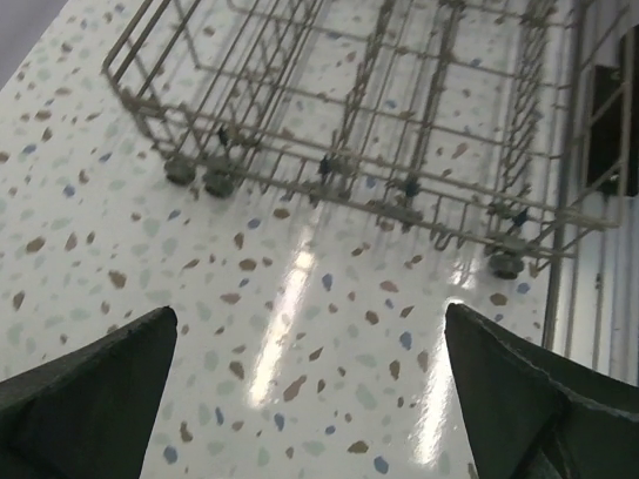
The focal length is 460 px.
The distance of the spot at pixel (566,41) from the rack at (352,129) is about 35 cm.
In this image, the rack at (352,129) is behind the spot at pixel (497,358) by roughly 47 cm.
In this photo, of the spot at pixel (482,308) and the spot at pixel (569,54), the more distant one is the spot at pixel (569,54).
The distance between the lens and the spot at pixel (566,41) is 64 cm.
